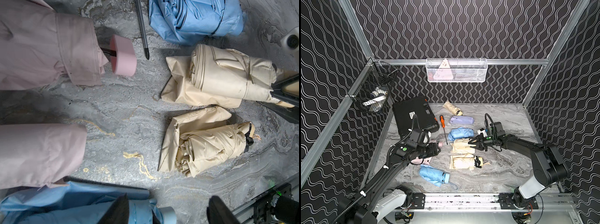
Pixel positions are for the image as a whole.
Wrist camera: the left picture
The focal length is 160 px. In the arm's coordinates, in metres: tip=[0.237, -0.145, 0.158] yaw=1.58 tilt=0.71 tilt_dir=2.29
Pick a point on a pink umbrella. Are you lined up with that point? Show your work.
Pink umbrella: pixel (20, 49)
Where the gripper would land if lowered straight down: (111, 153)
Error right in the image: about -0.081 m
Error up in the image: about 0.100 m
Image right, in the arm's axes = (cos(yaw), sin(yaw)) = (cos(1.58), sin(1.58)) = (-0.009, 1.000)
Image up, in the arm's axes = (-sin(yaw), cos(yaw)) = (-1.000, -0.009)
Move = error right * image right + error up * image up = -0.081 * (-0.009, 1.000) + 0.100 * (-1.000, -0.009) = (-0.099, -0.082) m
New position = tip + move = (0.237, -0.145) + (-0.099, -0.082) = (0.138, -0.227) m
Length of the move = sqrt((-0.099)^2 + (-0.082)^2) = 0.129 m
Lined up (within 0.02 m)? 0.129 >= 0.02, so no
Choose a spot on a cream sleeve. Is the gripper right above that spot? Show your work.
Cream sleeve: pixel (175, 90)
Where the gripper would land if lowered straight down: (111, 153)
Error right in the image: about 0.095 m
Error up in the image: about 0.084 m
Image right, in the arm's axes = (cos(yaw), sin(yaw)) = (cos(1.58), sin(1.58)) = (-0.009, 1.000)
Image up, in the arm's axes = (-sin(yaw), cos(yaw)) = (-1.000, -0.009)
Move = error right * image right + error up * image up = 0.095 * (-0.009, 1.000) + 0.084 * (-1.000, -0.009) = (-0.085, 0.094) m
New position = tip + move = (0.237, -0.145) + (-0.085, 0.094) = (0.152, -0.051) m
Length of the move = sqrt((-0.085)^2 + 0.094^2) = 0.127 m
Lined up (within 0.02 m)? 0.127 >= 0.02, so no
